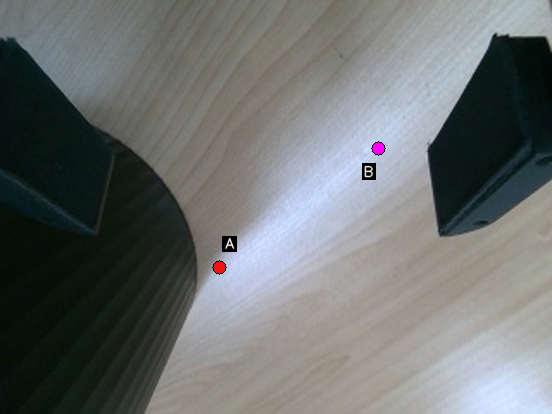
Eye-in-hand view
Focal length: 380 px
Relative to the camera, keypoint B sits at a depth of 22cm.
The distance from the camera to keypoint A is 26cm.
